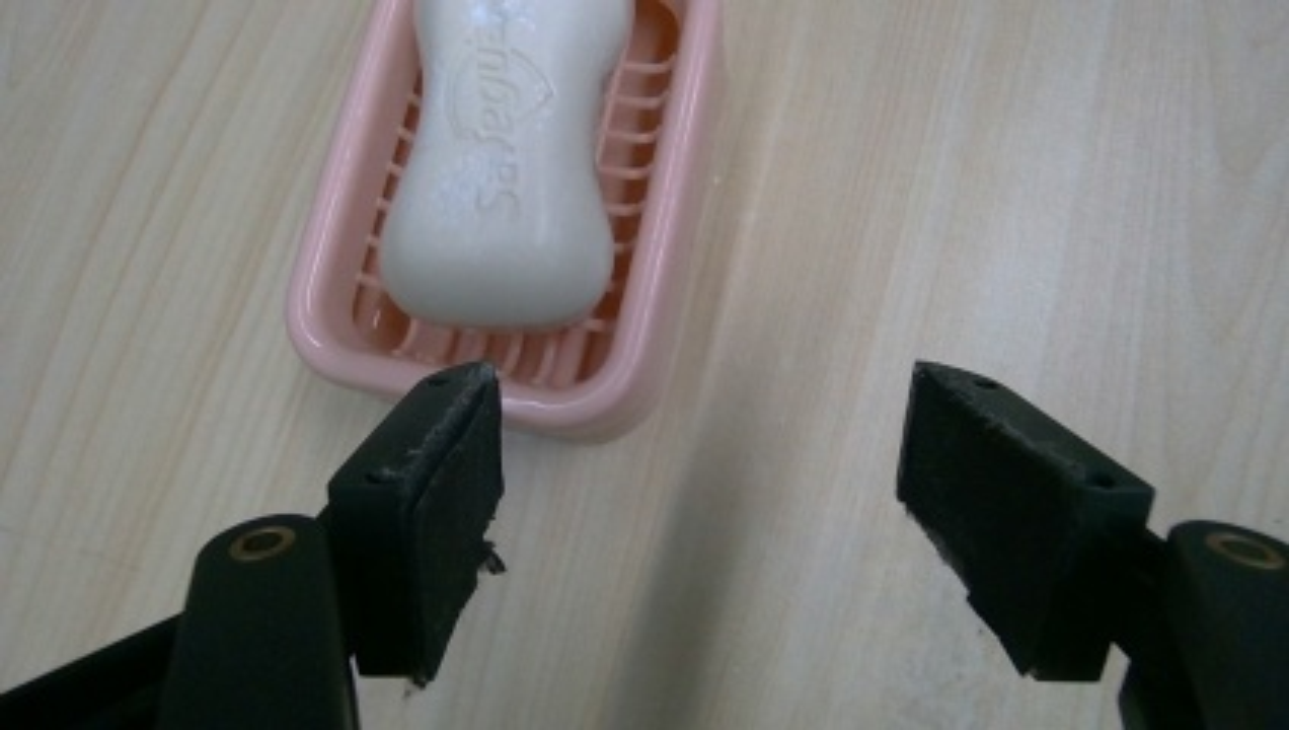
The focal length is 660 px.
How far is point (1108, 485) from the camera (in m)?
0.068
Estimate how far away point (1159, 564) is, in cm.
6.6
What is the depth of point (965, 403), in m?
0.085
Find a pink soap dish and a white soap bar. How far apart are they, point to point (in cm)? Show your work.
Pink soap dish: at (372, 357), depth ≈ 14.7 cm
White soap bar: at (500, 235), depth ≈ 13.1 cm
Gap in the image plane ≈ 4.0 cm
Depth gap = 14.7 - 13.1 = 1.6 cm
Total distance = sqrt(gap in the image plane^2 + depth gap^2) = sqrt(4.0^2 + 1.6^2) = 4.3 cm
